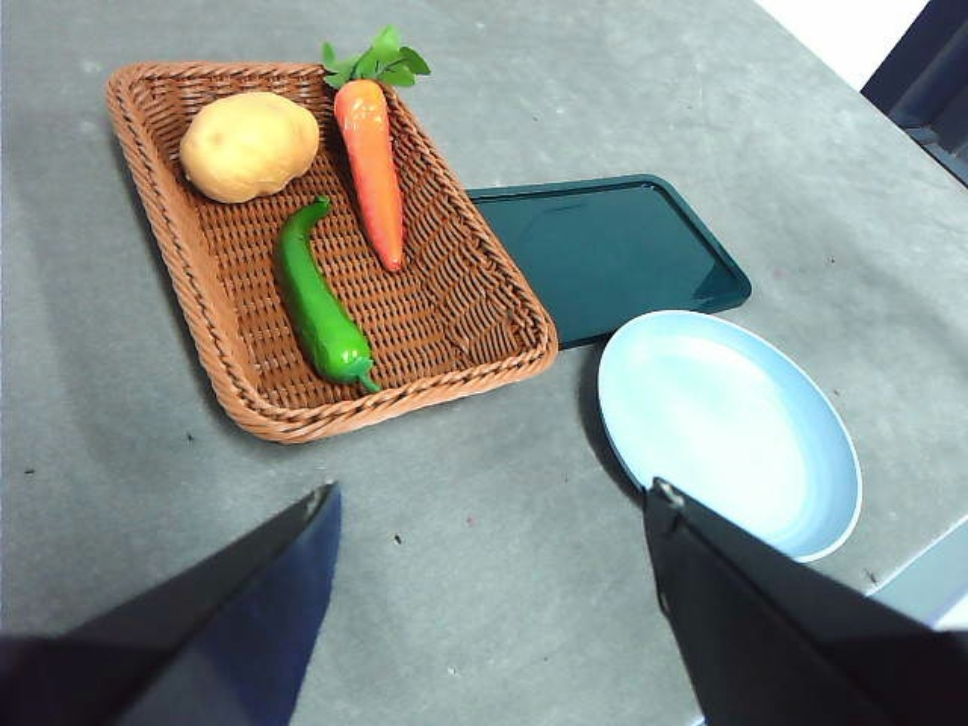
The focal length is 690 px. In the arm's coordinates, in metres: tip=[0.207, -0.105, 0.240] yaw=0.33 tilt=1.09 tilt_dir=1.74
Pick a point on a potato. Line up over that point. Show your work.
Potato: at (248, 144)
Where the gripper would land: below the image
Error right in the image: about -0.113 m
Error up in the image: about 0.319 m
Image right, in the arm's axes = (cos(yaw), sin(yaw)) = (cos(0.33), sin(0.33)) = (0.946, 0.324)
Image up, in the arm's axes = (-sin(yaw), cos(yaw)) = (-0.324, 0.946)
Move = error right * image right + error up * image up = -0.113 * (0.946, 0.324) + 0.319 * (-0.324, 0.946) = (-0.210, 0.265) m
New position = tip + move = (0.207, -0.105) + (-0.210, 0.265) = (-0.003, 0.160) m
Distance to move = sqrt((-0.210)^2 + 0.265^2) = 0.338 m
Already lined up (within 0.02 m)? 0.338 >= 0.02, so no
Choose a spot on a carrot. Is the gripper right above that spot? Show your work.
Carrot: at (369, 165)
Where the gripper would land: below the image
Error right in the image: about -0.039 m
Error up in the image: about 0.343 m
Image right, in the arm's axes = (cos(yaw), sin(yaw)) = (cos(0.33), sin(0.33)) = (0.946, 0.324)
Image up, in the arm's axes = (-sin(yaw), cos(yaw)) = (-0.324, 0.946)
Move = error right * image right + error up * image up = -0.039 * (0.946, 0.324) + 0.343 * (-0.324, 0.946) = (-0.148, 0.312) m
New position = tip + move = (0.207, -0.105) + (-0.148, 0.312) = (0.059, 0.207) m
Distance to move = sqrt((-0.148)^2 + 0.312^2) = 0.345 m
Lined up (within 0.02 m)? 0.345 >= 0.02, so no
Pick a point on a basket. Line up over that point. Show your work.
Basket: at (197, 289)
Where the gripper would land: below the image
Error right in the image: about -0.109 m
Error up in the image: about 0.193 m
Image right, in the arm's axes = (cos(yaw), sin(yaw)) = (cos(0.33), sin(0.33)) = (0.946, 0.324)
Image up, in the arm's axes = (-sin(yaw), cos(yaw)) = (-0.324, 0.946)
Move = error right * image right + error up * image up = -0.109 * (0.946, 0.324) + 0.193 * (-0.324, 0.946) = (-0.166, 0.147) m
New position = tip + move = (0.207, -0.105) + (-0.166, 0.147) = (0.041, 0.042) m
Distance to move = sqrt((-0.166)^2 + 0.147^2) = 0.222 m
Already lined up (within 0.02 m)? 0.222 >= 0.02, so no
